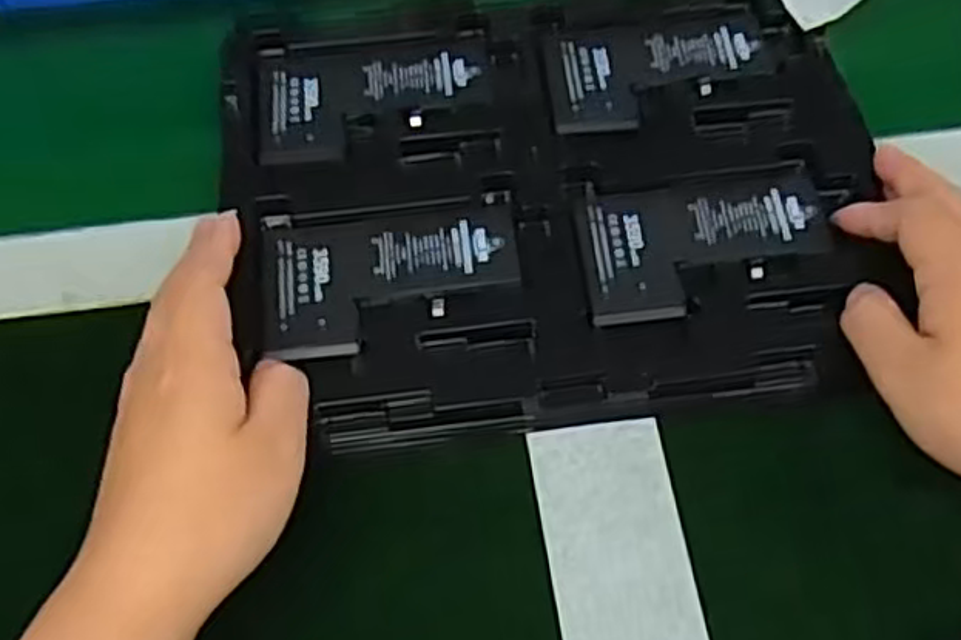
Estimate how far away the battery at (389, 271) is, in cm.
37.8
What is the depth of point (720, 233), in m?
0.384
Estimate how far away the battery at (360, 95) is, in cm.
42.3
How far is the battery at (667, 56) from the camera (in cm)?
42.8
